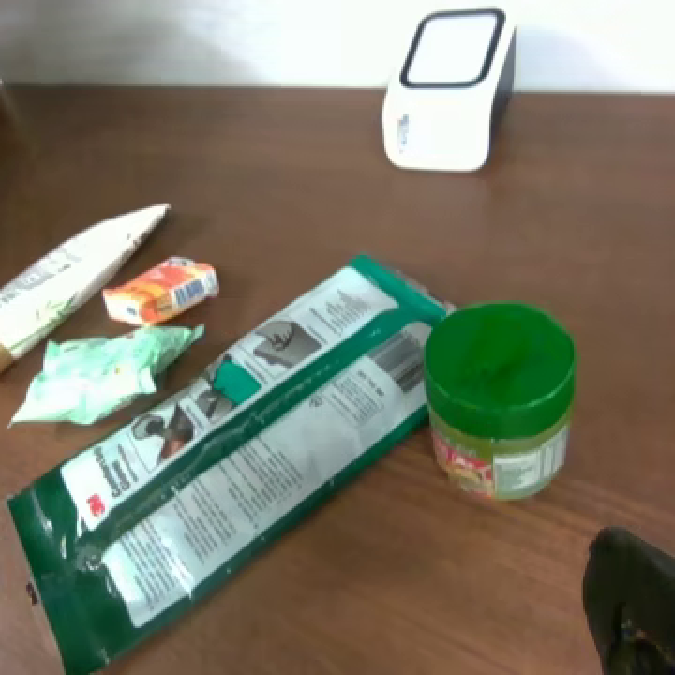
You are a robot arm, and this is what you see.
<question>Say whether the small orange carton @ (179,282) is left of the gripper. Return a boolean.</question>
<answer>True</answer>
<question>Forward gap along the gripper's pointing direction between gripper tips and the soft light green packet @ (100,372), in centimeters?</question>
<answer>That'd be 29.3 cm.</answer>
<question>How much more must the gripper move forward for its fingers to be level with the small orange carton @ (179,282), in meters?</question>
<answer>Still 0.359 m.</answer>
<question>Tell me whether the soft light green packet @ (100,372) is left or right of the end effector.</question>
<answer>I'd say left.</answer>
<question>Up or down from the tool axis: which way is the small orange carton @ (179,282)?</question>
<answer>In the tool frame, the vertical direction toward the small orange carton @ (179,282) is down.</answer>
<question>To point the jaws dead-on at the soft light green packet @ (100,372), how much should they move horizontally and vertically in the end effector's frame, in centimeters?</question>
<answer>Move the gripper 12.1 cm left and 12.2 cm down.</answer>
